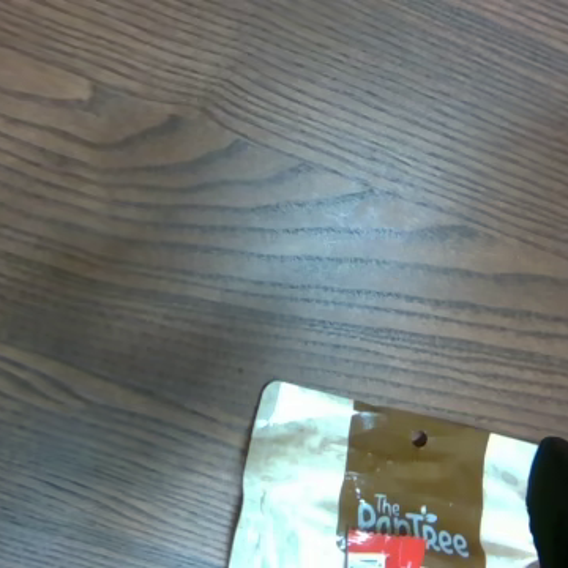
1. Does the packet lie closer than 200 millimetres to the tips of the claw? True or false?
true
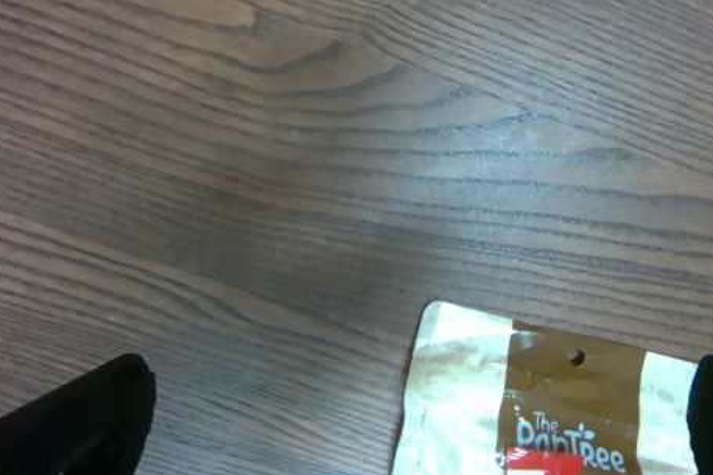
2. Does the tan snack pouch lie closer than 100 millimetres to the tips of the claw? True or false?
false
